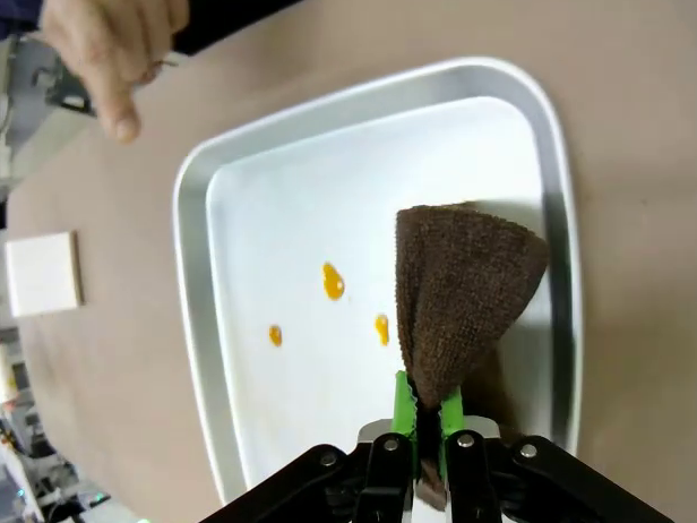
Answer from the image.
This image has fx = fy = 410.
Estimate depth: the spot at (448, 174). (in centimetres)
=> about 23.8 cm
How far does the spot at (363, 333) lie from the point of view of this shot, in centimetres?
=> about 27.4 cm
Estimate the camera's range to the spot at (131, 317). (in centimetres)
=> about 42.6 cm
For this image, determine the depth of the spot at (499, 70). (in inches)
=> about 7.9 in
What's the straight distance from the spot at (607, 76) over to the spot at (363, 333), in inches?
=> about 8.8 in
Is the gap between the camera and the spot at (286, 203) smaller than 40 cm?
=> yes
